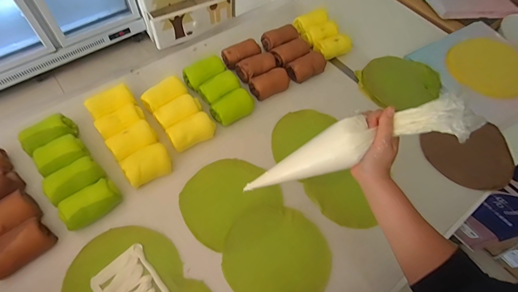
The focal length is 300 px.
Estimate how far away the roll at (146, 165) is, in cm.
64.8
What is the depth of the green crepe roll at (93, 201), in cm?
60.3
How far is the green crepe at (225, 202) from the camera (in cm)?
64.1
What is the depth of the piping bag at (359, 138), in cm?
47.7
